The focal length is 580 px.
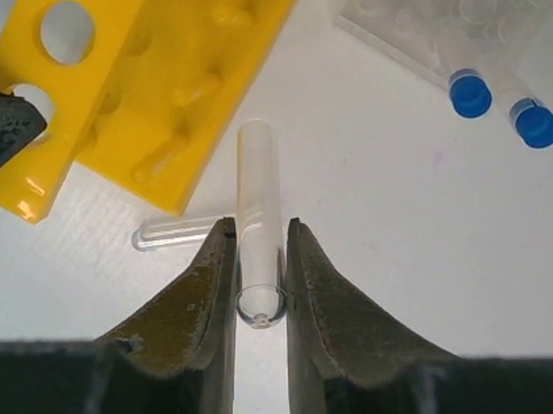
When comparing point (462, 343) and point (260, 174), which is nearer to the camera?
point (260, 174)

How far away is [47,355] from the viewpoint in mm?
34

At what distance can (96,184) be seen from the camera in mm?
294

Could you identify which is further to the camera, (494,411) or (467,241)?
(467,241)

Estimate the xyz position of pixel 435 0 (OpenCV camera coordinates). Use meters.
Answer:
(0.072, -0.094, 0.259)

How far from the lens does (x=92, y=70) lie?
0.624ft

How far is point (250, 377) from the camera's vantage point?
32.0 centimetres

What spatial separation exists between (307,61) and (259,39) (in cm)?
2.7

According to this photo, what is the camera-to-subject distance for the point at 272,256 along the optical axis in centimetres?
14.5

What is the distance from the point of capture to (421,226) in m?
0.291

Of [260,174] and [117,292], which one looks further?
[117,292]

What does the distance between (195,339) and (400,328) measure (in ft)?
0.094

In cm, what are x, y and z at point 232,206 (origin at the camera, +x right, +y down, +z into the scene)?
(-2.3, -0.1, 29.4)

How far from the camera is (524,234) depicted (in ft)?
0.949

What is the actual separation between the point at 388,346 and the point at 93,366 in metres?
0.048

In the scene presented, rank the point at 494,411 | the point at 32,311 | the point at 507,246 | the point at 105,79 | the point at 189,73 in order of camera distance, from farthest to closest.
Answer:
the point at 32,311 → the point at 507,246 → the point at 189,73 → the point at 105,79 → the point at 494,411

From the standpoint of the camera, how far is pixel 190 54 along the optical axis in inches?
10.26

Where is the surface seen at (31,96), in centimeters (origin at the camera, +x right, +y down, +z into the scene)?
(-11.7, -5.3, 27.1)

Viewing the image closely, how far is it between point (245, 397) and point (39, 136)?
190mm

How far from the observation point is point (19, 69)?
191 millimetres

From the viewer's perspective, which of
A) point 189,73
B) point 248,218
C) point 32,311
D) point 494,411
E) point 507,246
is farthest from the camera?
point 32,311

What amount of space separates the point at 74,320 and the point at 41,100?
0.393ft

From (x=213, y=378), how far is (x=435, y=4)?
0.235 metres
